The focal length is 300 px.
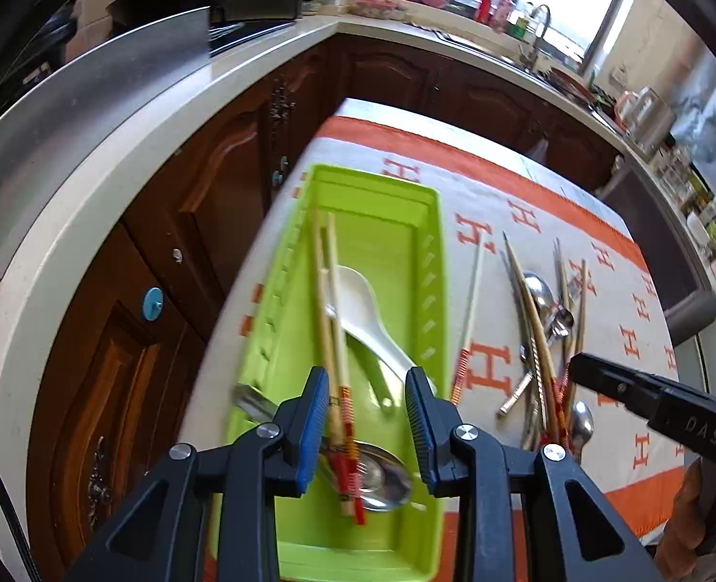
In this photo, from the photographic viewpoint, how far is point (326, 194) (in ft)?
0.88

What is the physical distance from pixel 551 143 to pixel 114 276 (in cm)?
118.0

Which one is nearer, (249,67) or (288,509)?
(288,509)

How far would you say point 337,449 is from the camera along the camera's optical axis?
15.8cm

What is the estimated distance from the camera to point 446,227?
299mm

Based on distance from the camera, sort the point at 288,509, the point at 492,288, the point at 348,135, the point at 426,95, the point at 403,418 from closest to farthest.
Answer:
the point at 288,509
the point at 403,418
the point at 492,288
the point at 348,135
the point at 426,95

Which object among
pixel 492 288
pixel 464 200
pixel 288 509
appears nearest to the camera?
pixel 288 509

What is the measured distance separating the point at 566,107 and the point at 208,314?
1.14m

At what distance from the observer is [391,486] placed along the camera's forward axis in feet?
0.50

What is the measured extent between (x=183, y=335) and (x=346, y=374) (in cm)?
29.1

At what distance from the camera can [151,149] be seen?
0.18 metres

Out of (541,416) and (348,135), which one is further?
(348,135)

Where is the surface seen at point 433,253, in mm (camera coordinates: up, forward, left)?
(30, 229, -60)

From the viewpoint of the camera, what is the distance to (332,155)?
13.03 inches

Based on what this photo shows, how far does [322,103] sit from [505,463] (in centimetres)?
102.4

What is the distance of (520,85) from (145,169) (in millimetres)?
977

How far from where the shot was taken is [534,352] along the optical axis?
0.23m

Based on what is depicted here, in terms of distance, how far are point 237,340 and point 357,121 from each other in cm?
35.6

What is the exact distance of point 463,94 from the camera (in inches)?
28.72

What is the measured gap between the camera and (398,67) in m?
0.69

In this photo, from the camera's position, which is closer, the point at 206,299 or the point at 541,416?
the point at 541,416

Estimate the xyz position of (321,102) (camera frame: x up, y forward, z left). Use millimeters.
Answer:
(613, 813, 120)

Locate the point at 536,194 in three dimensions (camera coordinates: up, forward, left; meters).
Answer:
(0.154, 0.387, -0.279)
